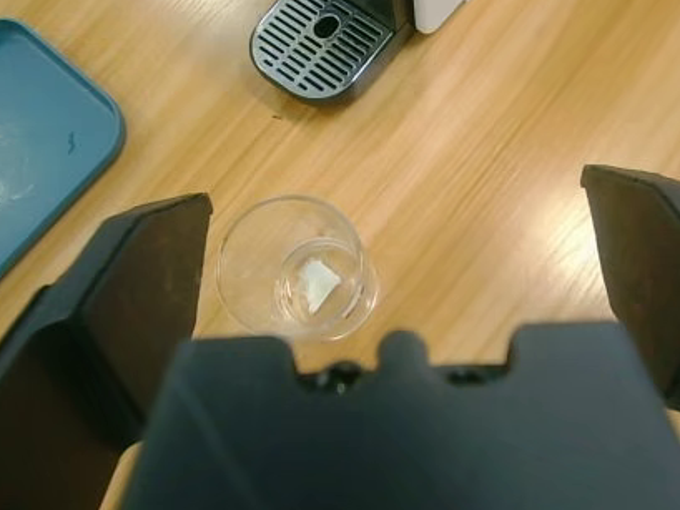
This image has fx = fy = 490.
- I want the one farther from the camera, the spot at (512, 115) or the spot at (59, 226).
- the spot at (59, 226)
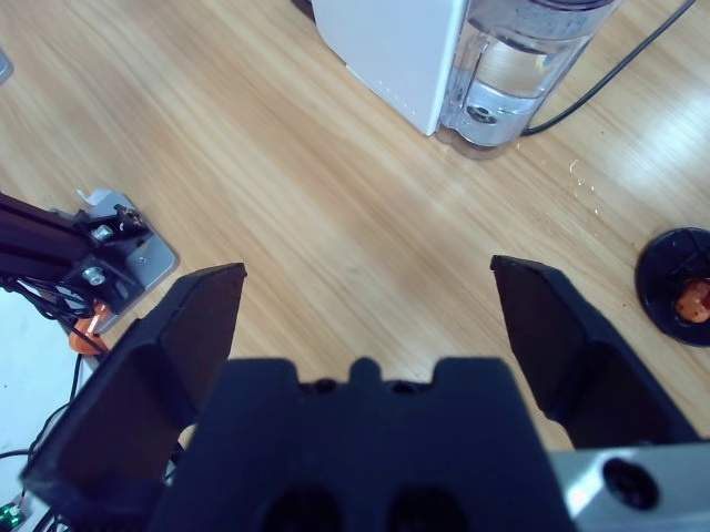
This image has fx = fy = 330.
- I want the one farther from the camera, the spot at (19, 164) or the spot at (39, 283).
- the spot at (19, 164)
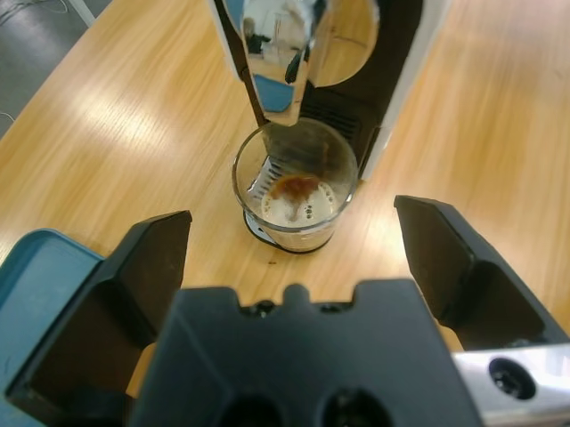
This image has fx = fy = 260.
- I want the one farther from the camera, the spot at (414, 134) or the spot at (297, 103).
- the spot at (414, 134)
